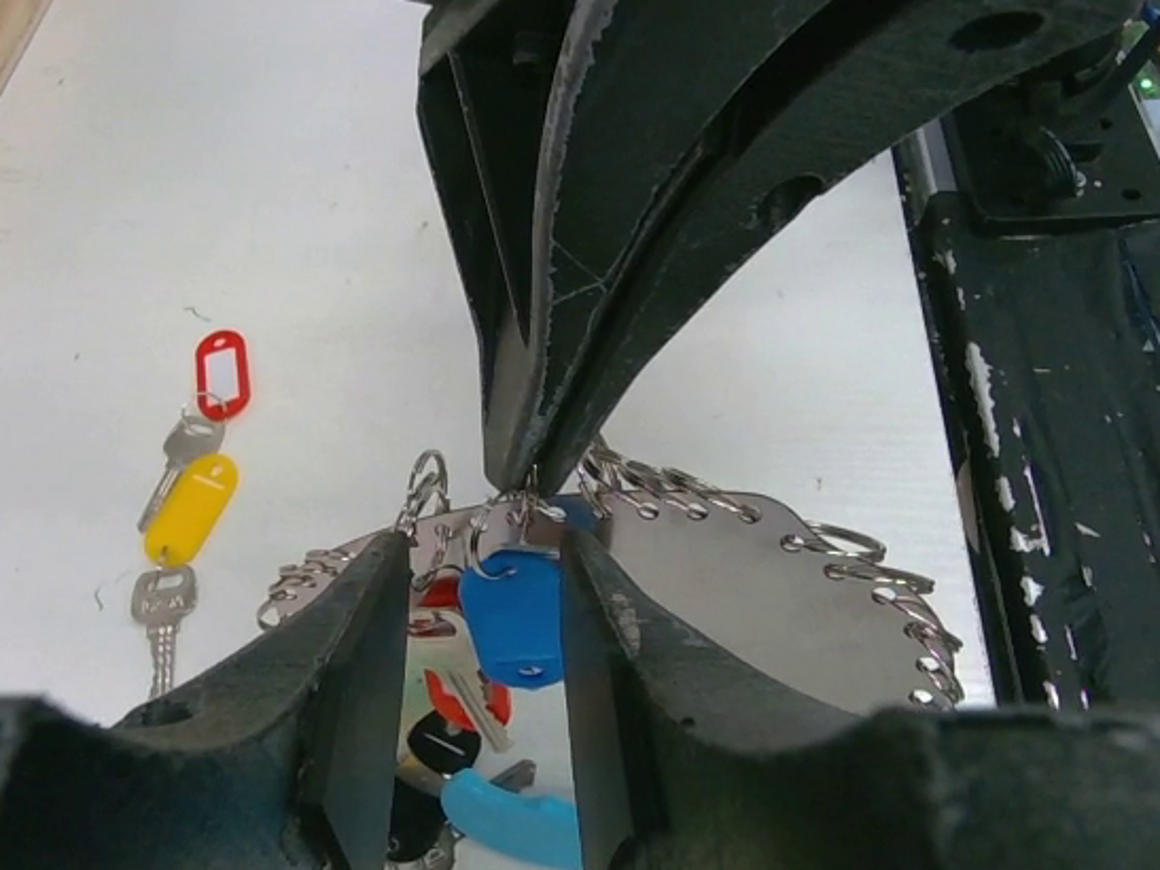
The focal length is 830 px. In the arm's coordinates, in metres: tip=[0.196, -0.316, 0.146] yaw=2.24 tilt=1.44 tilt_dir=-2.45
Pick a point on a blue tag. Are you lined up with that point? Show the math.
Blue tag: at (512, 612)
Spot straight below the gripper: (498, 578)
Offset right in the image ≈ 0.001 m
Offset up in the image ≈ -0.003 m
Image right, in the arm's axes = (cos(yaw), sin(yaw)) = (cos(2.24), sin(2.24)) = (-0.620, 0.784)
Image up, in the arm's axes = (-sin(yaw), cos(yaw)) = (-0.784, -0.620)
Move = offset right × image right + offset up × image up = 0.001 × (-0.620, 0.784) + (-0.003) × (-0.784, -0.620) = (0.002, 0.003) m
New position = tip + move = (0.196, -0.316) + (0.002, 0.003) = (0.198, -0.313) m
Distance to move = √(0.002² + 0.003²) = 0.004 m
Lined up (within 0.02 m)? 0.004 < 0.02, so yes
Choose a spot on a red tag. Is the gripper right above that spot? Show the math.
Red tag: at (219, 357)
Spot straight below the gripper: (498, 578)
Offset right in the image ≈ -0.145 m
Offset up in the image ≈ 0.160 m
Image right, in the arm's axes = (cos(yaw), sin(yaw)) = (cos(2.24), sin(2.24)) = (-0.620, 0.784)
Image up, in the arm's axes = (-sin(yaw), cos(yaw)) = (-0.784, -0.620)
Move = offset right × image right + offset up × image up = -0.145 × (-0.620, 0.784) + 0.160 × (-0.784, -0.620) = (-0.036, -0.213) m
New position = tip + move = (0.196, -0.316) + (-0.036, -0.213) = (0.160, -0.529) m
Distance to move = √((-0.036)² + (-0.213)²) = 0.216 m
Lined up (within 0.02 m)? 0.216 ≥ 0.02, so no
